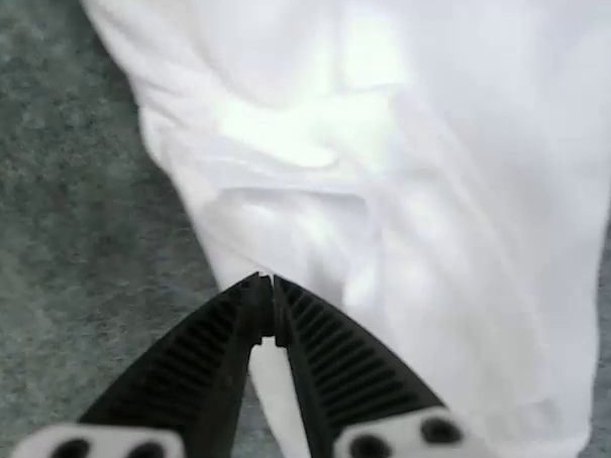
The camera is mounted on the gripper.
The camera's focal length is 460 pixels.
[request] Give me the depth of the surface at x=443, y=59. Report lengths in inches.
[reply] 5.1 in.
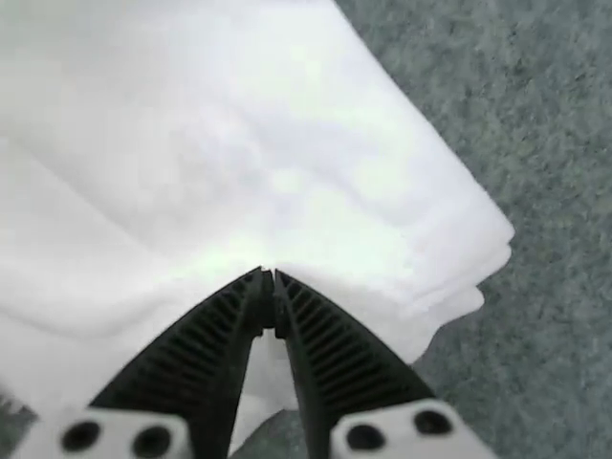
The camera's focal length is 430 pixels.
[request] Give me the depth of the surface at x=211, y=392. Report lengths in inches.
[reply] 3.4 in.
